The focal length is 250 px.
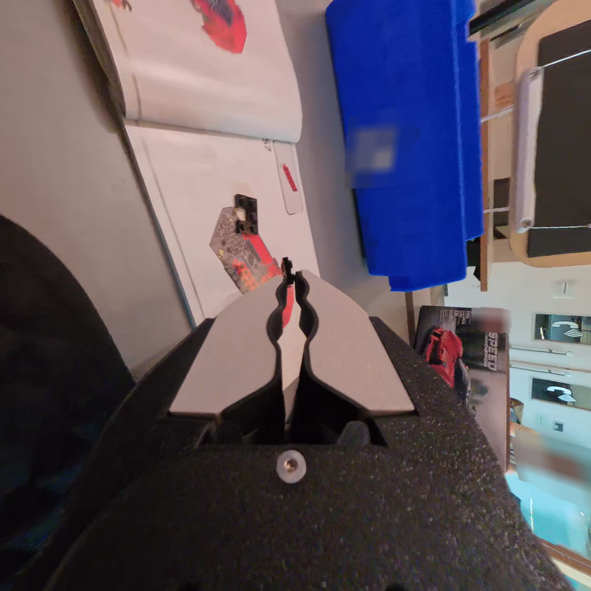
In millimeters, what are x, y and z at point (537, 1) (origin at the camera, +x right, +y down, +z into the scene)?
(1459, -1771, 1495)

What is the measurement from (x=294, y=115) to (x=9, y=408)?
21.6 cm

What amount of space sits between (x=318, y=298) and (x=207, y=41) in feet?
0.492

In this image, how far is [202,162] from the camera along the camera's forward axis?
142mm

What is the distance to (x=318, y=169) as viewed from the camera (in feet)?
0.764

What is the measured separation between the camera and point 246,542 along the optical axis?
0.041 m

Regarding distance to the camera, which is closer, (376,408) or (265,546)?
(265,546)

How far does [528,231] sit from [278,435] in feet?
1.538

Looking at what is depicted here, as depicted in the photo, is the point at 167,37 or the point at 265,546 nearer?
the point at 265,546

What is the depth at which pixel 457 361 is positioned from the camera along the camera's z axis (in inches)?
17.52

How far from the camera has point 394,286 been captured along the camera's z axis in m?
0.286

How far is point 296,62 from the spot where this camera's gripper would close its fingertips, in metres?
0.194

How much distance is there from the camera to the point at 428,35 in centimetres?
19.0

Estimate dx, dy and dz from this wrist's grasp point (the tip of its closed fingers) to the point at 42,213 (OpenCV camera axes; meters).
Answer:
(-0.095, -0.021, -0.049)

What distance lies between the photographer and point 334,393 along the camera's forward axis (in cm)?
6.7

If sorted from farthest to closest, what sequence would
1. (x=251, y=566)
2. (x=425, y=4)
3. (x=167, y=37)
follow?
(x=425, y=4) → (x=167, y=37) → (x=251, y=566)

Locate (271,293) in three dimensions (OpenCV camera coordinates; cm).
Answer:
(-1.1, -0.1, 11.0)

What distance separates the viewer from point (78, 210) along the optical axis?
0.335ft

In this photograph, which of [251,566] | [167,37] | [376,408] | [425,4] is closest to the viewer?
[251,566]

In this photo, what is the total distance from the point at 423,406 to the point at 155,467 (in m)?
0.065

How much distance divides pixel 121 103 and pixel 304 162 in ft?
0.463

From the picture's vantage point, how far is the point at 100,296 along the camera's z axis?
0.357 ft

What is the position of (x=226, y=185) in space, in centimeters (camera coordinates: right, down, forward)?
(-4.3, -6.8, 15.5)

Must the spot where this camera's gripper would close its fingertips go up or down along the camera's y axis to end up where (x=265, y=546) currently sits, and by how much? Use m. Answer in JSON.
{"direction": "down", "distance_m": 0.051}

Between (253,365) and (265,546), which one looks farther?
(253,365)

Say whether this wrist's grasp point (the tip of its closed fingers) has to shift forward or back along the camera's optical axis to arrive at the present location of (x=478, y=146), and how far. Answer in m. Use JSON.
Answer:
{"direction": "forward", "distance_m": 0.200}

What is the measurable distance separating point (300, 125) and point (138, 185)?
0.132 meters
